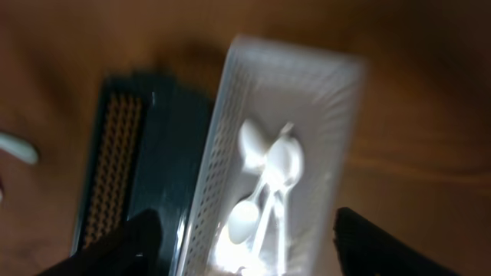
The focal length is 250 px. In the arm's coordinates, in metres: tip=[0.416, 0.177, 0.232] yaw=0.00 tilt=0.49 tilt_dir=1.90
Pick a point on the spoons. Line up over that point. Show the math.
Spoons: at (268, 180)
Where the gripper would land: (274, 169)
Gap right in the image ~ -0.009 m
Gap up in the image ~ -0.015 m
Image right, in the arm's axes = (cos(yaw), sin(yaw)) = (cos(0.00), sin(0.00)) = (1.000, 0.000)
Image up, in the arm's axes = (-sin(yaw), cos(yaw)) = (0.000, 1.000)
Move = gap right * image right + gap up * image up = -0.009 * (1.000, 0.000) + (-0.015) * (0.000, 1.000) = (-0.009, -0.015) m
Goal = tip + move = (0.416, 0.177) + (-0.009, -0.015) = (0.407, 0.162) m
Distance to move = sqrt((-0.009)**2 + (-0.015)**2) = 0.017 m
Lined up before the move (within 0.02 m)? 0.017 < 0.02, so yes
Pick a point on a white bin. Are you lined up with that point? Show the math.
White bin: at (342, 131)
Where the gripper would land: (274, 169)
Gap right in the image ~ 0.086 m
Gap up in the image ~ 0.051 m
Image right, in the arm's axes = (cos(yaw), sin(yaw)) = (cos(0.00), sin(0.00)) = (1.000, 0.000)
Image up, in the arm's axes = (-sin(yaw), cos(yaw)) = (0.000, 1.000)
Move = gap right * image right + gap up * image up = 0.086 * (1.000, 0.000) + 0.051 * (0.000, 1.000) = (0.086, 0.051) m
Goal = tip + move = (0.416, 0.177) + (0.086, 0.051) = (0.502, 0.228) m
Distance to move = sqrt(0.086**2 + 0.051**2) = 0.100 m
Lined up (within 0.02 m)? 0.100 >= 0.02, so no
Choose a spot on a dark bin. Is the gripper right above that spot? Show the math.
Dark bin: at (153, 153)
Where the gripper would land: (274, 169)
Gap right in the image ~ -0.171 m
Gap up in the image ~ 0.019 m
Image right, in the arm's axes = (cos(yaw), sin(yaw)) = (cos(0.00), sin(0.00)) = (1.000, 0.000)
Image up, in the arm's axes = (-sin(yaw), cos(yaw)) = (0.000, 1.000)
Move = gap right * image right + gap up * image up = -0.171 * (1.000, 0.000) + 0.019 * (0.000, 1.000) = (-0.171, 0.019) m
Goal = tip + move = (0.416, 0.177) + (-0.171, 0.019) = (0.245, 0.196) m
Distance to move = sqrt((-0.171)**2 + 0.019**2) = 0.172 m
Lined up (within 0.02 m)? 0.172 >= 0.02, so no
